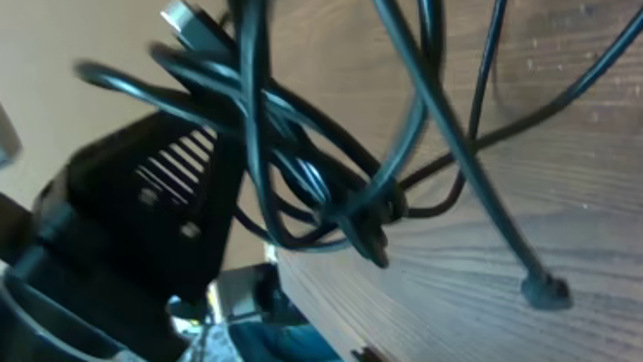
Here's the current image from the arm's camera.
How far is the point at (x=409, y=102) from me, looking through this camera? About 41.0 centimetres.
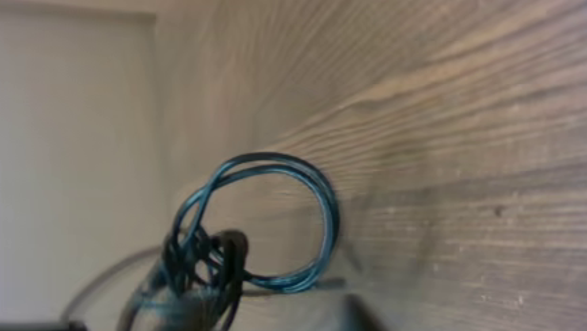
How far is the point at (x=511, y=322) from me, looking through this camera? About 22.2 centimetres.
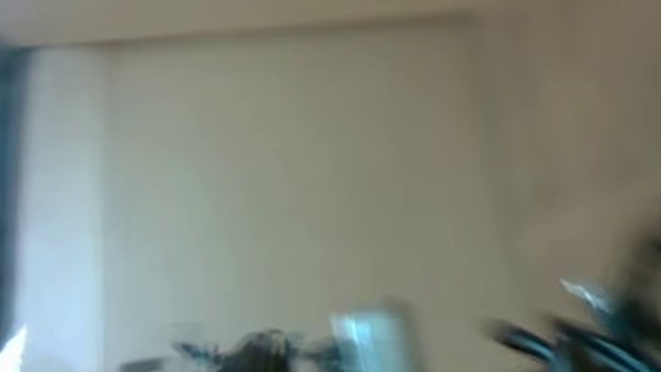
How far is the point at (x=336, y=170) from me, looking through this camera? About 104.0 centimetres.
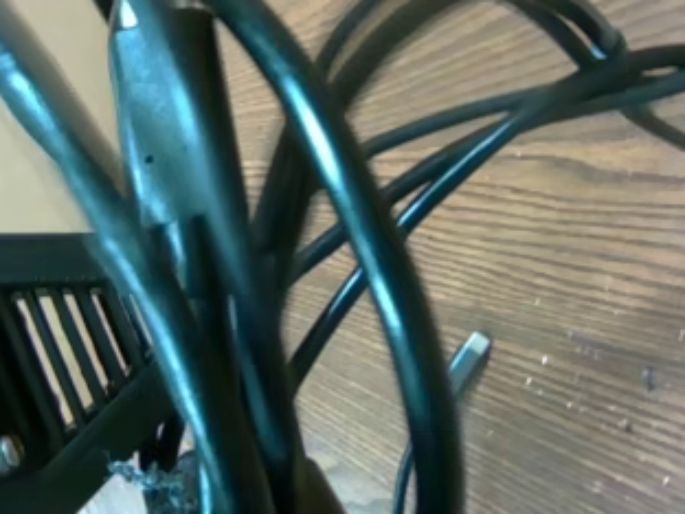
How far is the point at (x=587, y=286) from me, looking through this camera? About 26.8 centimetres.
